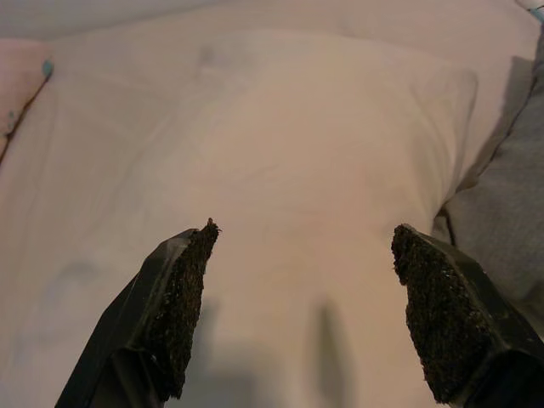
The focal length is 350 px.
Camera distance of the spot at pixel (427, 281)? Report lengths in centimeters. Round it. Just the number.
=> 9
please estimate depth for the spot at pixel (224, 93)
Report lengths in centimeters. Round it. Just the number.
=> 33
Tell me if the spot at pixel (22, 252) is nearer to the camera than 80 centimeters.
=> yes
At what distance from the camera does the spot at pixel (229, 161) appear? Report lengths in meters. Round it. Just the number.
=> 0.27
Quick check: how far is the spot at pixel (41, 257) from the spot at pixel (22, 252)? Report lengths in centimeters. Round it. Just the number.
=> 4
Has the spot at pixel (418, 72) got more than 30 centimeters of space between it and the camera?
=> yes
